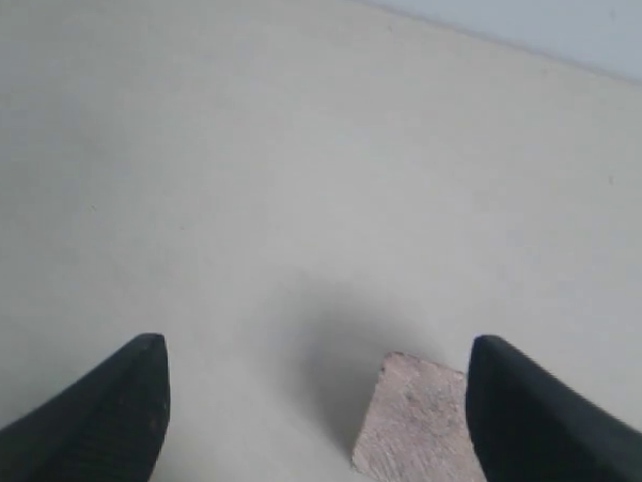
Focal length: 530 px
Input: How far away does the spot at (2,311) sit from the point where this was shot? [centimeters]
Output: Depth: 33.3 centimeters.
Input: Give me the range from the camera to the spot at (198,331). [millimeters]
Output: Its depth is about 300 millimeters.
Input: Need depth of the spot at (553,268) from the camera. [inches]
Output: 10.9 inches from the camera.
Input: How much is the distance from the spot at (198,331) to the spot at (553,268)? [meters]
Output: Just about 0.195 meters.
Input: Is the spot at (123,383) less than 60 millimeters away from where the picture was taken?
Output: Nope.
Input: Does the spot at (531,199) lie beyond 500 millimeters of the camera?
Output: Nope.
